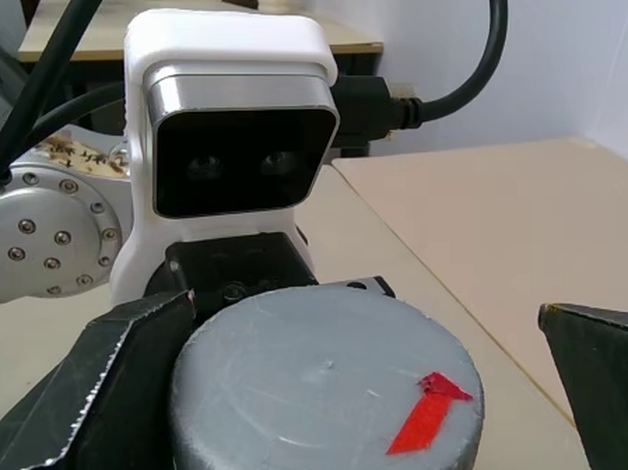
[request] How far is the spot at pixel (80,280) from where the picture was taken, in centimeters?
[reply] Roughly 21.1cm.
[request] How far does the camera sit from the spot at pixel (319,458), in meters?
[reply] Roughly 0.069m from the viewpoint.
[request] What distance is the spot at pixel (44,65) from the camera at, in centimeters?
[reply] The depth is 12.8cm.
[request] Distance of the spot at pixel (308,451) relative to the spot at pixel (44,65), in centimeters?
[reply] Around 10.7cm.
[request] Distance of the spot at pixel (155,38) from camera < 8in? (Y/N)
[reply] Y
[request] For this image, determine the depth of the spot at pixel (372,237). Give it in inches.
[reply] Close to 20.9in.
